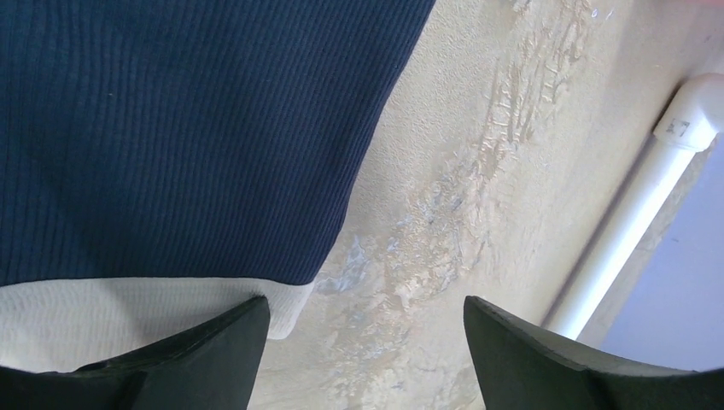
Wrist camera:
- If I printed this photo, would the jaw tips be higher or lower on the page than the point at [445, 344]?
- Higher
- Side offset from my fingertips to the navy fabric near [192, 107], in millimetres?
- Left: 45 mm
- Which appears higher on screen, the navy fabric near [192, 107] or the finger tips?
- The navy fabric near [192, 107]
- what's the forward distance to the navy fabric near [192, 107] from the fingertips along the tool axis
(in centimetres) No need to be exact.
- ~1 cm
